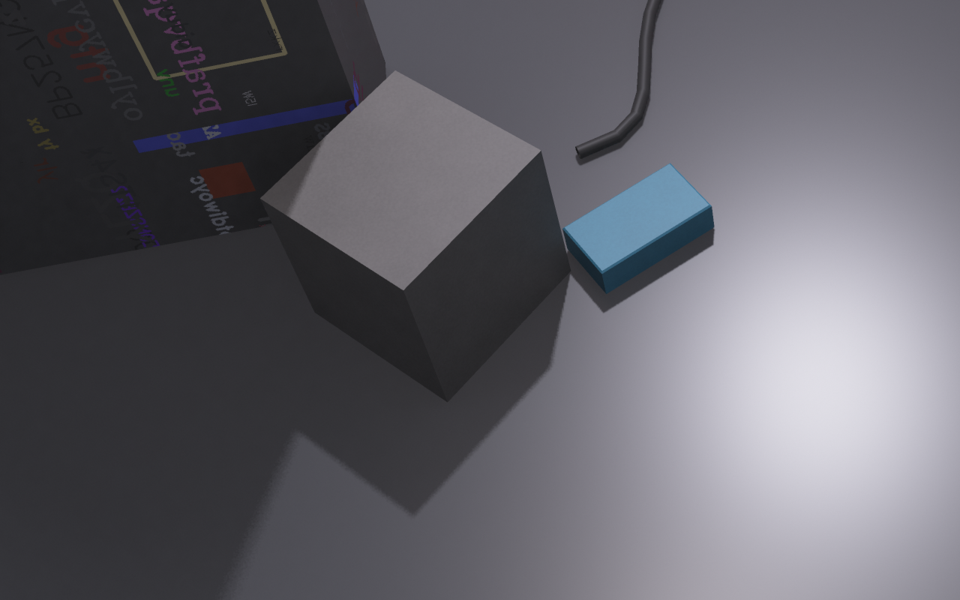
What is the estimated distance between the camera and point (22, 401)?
45.0cm

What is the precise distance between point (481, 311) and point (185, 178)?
95mm

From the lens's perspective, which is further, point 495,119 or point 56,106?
point 495,119

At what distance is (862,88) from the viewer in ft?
1.50

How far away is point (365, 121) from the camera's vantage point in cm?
41.6

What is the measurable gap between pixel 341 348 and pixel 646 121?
0.356 ft

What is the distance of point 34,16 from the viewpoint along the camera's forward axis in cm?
39.8

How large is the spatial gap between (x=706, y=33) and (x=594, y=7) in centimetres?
3.7

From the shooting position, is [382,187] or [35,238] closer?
[382,187]

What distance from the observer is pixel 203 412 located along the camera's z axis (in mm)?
436

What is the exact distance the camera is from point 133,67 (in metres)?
0.41

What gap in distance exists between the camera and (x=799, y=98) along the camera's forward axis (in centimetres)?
45.9

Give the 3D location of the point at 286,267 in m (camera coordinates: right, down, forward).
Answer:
(-0.054, -0.009, 0.459)

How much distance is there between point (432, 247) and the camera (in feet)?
1.27

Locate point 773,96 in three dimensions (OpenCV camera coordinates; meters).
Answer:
(0.082, -0.057, 0.461)

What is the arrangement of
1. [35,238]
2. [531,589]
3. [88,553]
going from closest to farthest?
[531,589] → [88,553] → [35,238]

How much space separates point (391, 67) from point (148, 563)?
170mm
